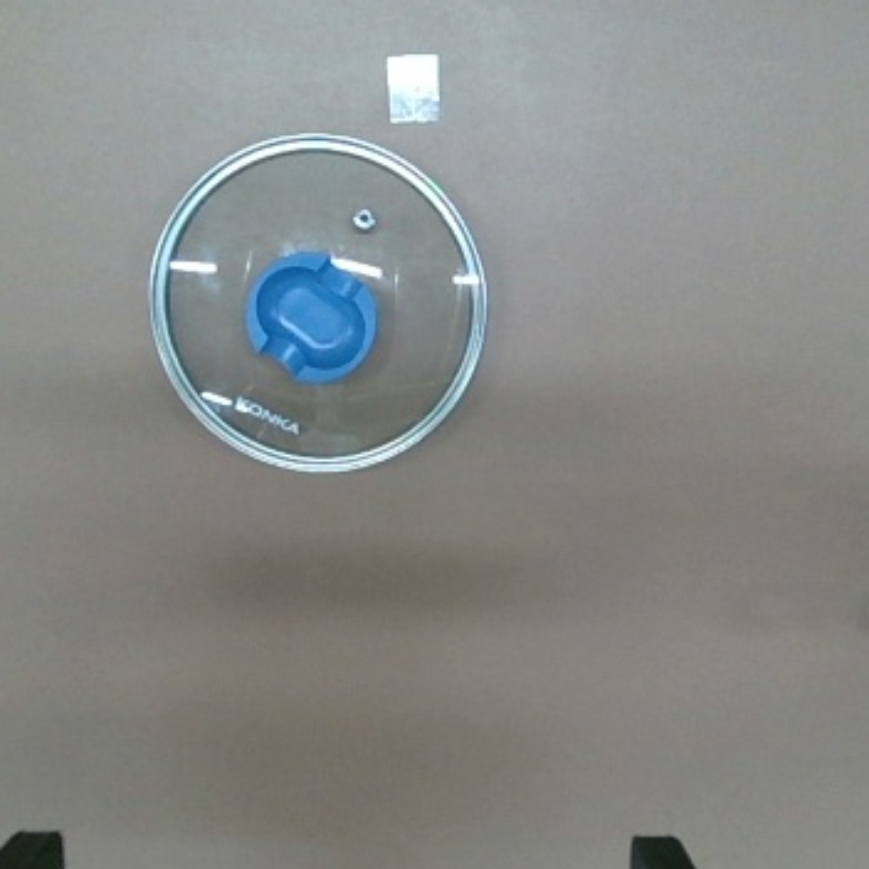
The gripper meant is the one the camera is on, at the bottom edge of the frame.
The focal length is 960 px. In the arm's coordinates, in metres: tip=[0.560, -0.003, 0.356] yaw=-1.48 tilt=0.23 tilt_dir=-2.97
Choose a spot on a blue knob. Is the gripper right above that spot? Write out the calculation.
Blue knob: at (309, 309)
Spot straight below the gripper: (377, 398)
Offset right in the picture ≈ -0.030 m
Offset up in the picture ≈ 0.053 m
Picture right, in the arm's axes = (cos(yaw), sin(yaw)) = (cos(-1.48), sin(-1.48)) = (0.091, -0.996)
Picture up, in the arm's axes = (-sin(yaw), cos(yaw)) = (0.996, 0.091)
Move = offset right × picture right + offset up × picture up = -0.030 × (0.091, -0.996) + 0.053 × (0.996, 0.091) = (0.050, 0.035) m
New position = tip + move = (0.560, -0.003) + (0.050, 0.035) = (0.610, 0.032) m
Length of the move = √(0.050² + 0.035²) = 0.061 m
Lined up (within 0.02 m)? 0.061 ≥ 0.02, so no
